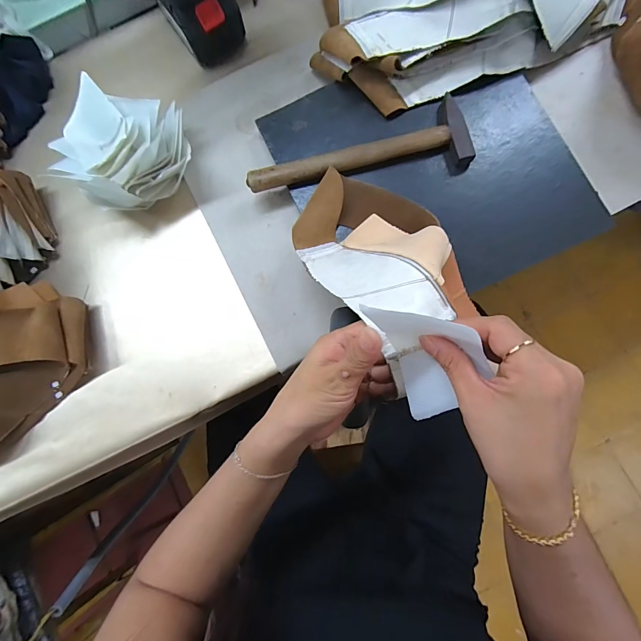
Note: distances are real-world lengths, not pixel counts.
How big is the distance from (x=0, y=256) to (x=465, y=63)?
0.579 metres

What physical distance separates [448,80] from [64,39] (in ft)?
1.682

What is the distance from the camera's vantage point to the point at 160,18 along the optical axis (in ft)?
1.575

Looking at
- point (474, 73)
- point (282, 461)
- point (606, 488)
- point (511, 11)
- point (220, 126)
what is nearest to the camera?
point (282, 461)

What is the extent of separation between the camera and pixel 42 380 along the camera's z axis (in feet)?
1.322

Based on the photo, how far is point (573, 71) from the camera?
0.431 m

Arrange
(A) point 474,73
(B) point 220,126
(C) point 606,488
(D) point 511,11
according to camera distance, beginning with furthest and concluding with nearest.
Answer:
(C) point 606,488, (B) point 220,126, (A) point 474,73, (D) point 511,11

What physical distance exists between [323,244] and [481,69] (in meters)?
0.274

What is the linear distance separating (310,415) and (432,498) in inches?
12.09

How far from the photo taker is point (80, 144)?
407mm

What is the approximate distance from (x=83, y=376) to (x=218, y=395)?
160mm

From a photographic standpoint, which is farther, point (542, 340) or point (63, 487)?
point (542, 340)

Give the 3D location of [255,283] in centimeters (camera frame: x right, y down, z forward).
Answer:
(-7.8, -4.5, 41.9)

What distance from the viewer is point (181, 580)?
27.5 cm

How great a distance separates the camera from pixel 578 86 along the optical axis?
42.8cm

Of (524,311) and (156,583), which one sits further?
(524,311)

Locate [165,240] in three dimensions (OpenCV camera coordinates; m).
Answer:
(-0.196, -0.101, 0.442)

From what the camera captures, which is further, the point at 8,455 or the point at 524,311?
the point at 524,311

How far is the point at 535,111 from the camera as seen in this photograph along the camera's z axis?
1.319ft

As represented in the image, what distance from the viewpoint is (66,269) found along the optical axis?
434mm

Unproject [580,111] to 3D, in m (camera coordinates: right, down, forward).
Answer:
(0.315, -0.253, 0.421)

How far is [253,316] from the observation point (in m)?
0.415

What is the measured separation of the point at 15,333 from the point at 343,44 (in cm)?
49.3
